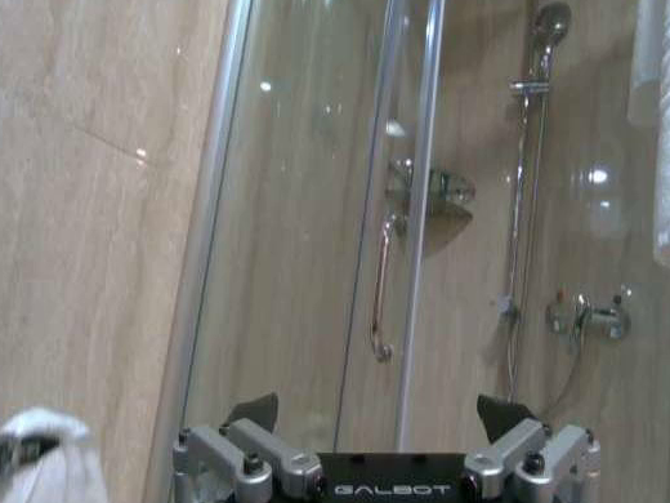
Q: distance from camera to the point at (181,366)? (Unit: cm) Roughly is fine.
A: The point at (181,366) has a depth from the camera of 78 centimeters.
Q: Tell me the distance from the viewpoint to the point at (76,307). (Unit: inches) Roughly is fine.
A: In this image, the depth of the point at (76,307) is roughly 27 inches.
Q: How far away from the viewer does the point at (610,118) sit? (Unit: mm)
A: The estimated depth of the point at (610,118) from the camera is 1157 millimeters.
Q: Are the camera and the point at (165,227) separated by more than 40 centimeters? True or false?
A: true
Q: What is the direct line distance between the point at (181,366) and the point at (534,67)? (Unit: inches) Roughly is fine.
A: The direct distance between the point at (181,366) and the point at (534,67) works out to 48 inches.
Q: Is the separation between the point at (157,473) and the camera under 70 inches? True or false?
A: true
